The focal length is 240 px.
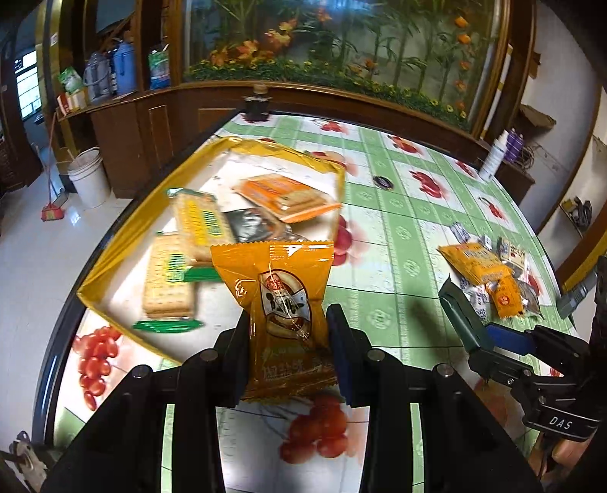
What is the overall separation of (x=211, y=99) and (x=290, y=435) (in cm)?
138.6

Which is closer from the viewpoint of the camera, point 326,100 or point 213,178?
point 213,178

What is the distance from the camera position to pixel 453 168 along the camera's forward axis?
50.9 cm

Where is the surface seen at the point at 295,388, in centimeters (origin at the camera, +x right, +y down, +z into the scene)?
(-0.3, 6.5, 9.5)

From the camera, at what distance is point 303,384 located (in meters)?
0.10

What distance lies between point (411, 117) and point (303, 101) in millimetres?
595

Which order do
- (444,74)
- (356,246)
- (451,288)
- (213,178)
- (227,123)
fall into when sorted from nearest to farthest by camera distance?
(451,288), (356,246), (213,178), (227,123), (444,74)

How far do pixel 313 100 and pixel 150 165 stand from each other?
40.71 inches

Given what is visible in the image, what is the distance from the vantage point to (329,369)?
10.1 cm

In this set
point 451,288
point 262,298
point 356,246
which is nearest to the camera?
point 262,298

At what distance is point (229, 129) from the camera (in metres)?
0.44

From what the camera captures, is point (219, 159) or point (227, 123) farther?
point (227, 123)

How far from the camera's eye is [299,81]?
3.333 feet

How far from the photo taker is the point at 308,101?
1049mm

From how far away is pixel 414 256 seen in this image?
26.9 cm

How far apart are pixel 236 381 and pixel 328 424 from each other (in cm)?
12.0

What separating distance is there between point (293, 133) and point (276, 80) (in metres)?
0.83

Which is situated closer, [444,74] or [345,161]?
[345,161]

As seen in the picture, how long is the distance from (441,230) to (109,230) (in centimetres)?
47.4

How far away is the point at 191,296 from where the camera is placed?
0.18 meters

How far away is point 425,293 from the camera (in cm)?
23.5

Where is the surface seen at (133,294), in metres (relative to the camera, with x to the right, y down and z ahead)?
(-0.160, 0.046, 0.178)

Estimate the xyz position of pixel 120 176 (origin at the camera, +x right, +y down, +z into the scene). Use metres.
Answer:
(-1.224, -0.484, 1.185)
